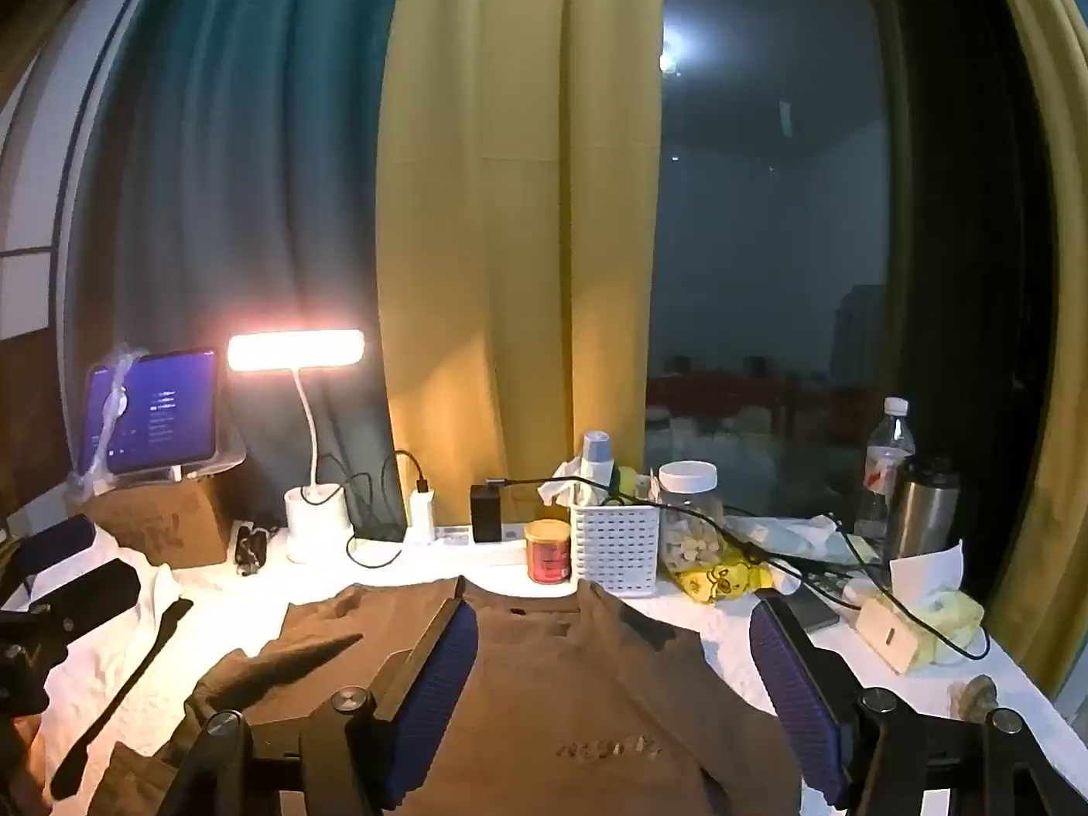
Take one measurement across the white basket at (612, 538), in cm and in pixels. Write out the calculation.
Physical size ≈ 9.2 cm
Edges: (571, 550), (657, 550)
Size in the image = 657 - 571 = 86 px
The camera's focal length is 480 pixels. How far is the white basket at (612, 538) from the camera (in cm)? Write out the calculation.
Distance = focal length * physical size / size in the image = 480 * 9.2 / 86 = 51.3 cm
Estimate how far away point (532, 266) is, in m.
0.519
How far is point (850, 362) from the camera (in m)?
0.809
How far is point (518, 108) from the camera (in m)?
0.435
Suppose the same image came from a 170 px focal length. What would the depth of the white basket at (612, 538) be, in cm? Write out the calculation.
Distance = focal length * physical size / size in the image = 170 * 9.2 / 86 = 18.2 cm
